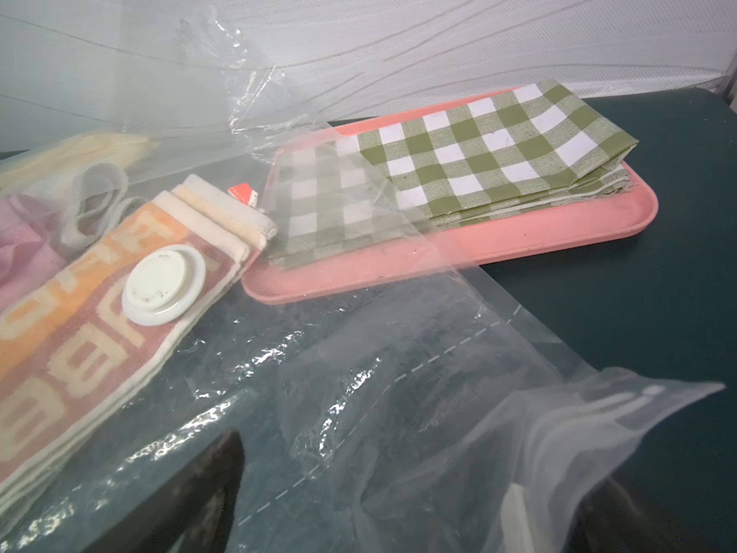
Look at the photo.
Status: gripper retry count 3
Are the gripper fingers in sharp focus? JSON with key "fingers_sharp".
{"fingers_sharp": false}
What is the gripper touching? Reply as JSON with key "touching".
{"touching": "clear plastic sheet or bag"}
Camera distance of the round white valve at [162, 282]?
The round white valve at [162, 282] sits about 22.5 centimeters away.
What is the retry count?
The gripper retry count is 3.
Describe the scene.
A folded green and white checked cloth lies on a pink tray on a dark green surface. To the left is a folded orange and reddish cloth with pale lettering and a round white piece on it. Clear, wrinkled plastic covers much of the view, and a white mesh-like material is behind.
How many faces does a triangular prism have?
A triangular prism has five faces.
